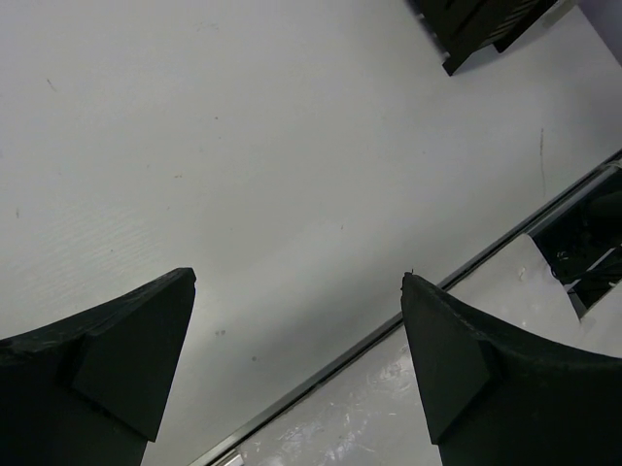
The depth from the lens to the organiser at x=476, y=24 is 43.0 cm.
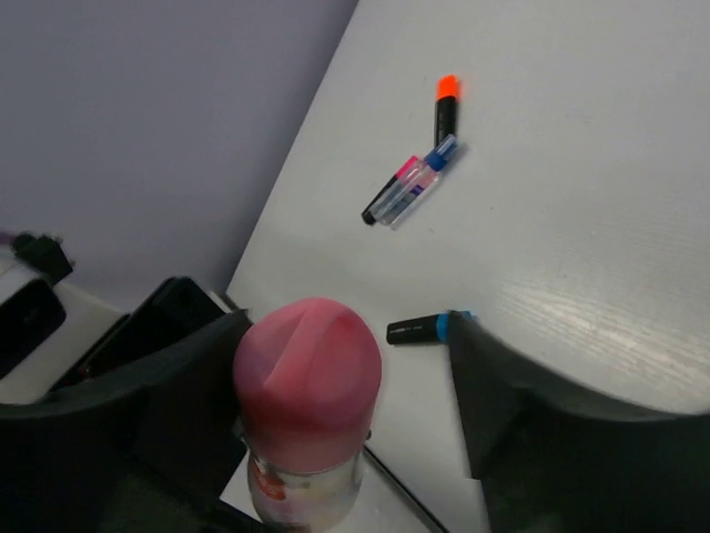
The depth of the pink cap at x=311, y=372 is 11.7 cm.
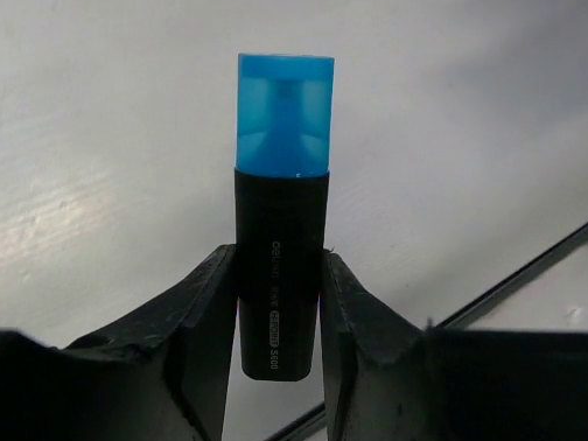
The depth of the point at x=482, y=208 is 31.9 cm.
